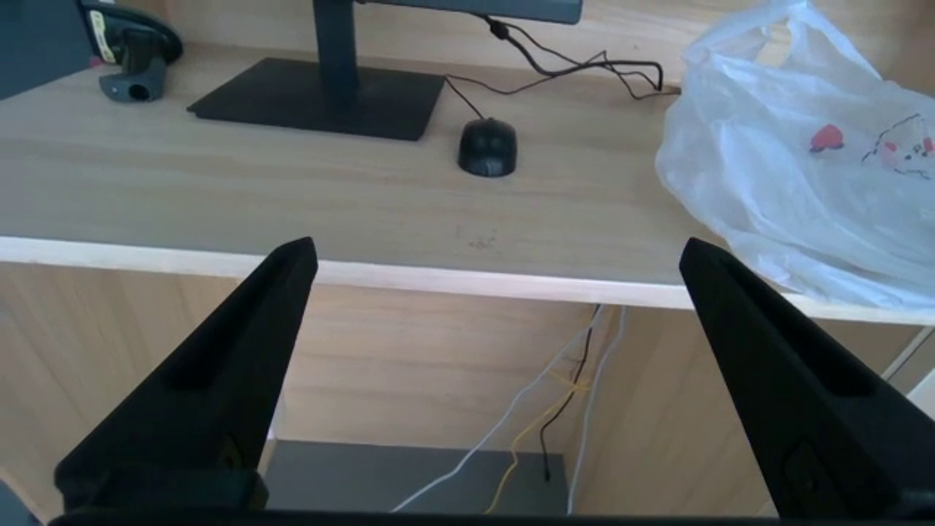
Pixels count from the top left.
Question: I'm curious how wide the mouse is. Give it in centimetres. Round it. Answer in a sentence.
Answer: It's about 5 cm across.

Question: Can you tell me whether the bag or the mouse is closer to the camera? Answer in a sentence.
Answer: I'd say the bag.

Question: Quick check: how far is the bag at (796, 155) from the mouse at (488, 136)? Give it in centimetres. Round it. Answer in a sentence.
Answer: They're about 23 cm apart.

